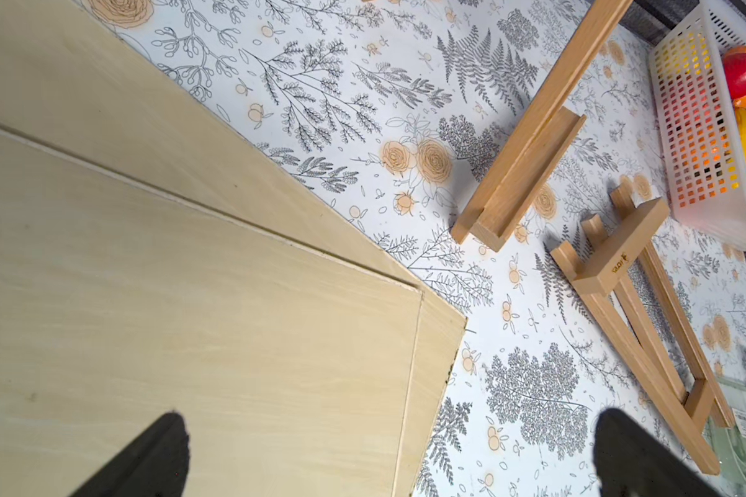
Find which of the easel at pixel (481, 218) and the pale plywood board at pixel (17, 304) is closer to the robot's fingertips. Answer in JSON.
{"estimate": "pale plywood board"}

